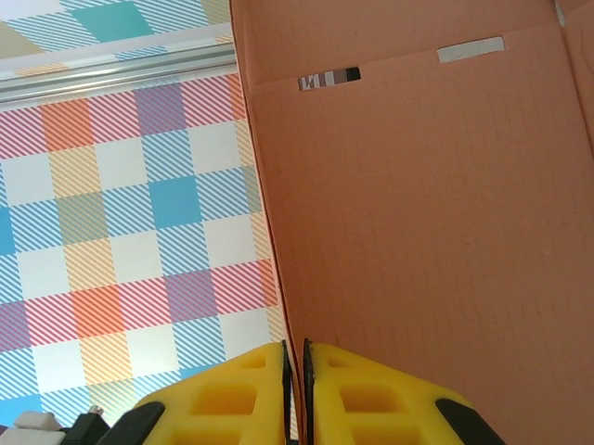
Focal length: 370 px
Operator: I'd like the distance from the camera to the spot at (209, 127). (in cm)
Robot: 67.0
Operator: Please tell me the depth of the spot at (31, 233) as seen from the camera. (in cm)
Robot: 65.9
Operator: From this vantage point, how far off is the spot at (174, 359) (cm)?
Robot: 66.1
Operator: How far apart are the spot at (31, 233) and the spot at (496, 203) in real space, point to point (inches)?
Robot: 30.2
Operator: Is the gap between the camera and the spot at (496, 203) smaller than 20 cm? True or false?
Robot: true
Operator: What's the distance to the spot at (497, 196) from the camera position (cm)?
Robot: 11.7
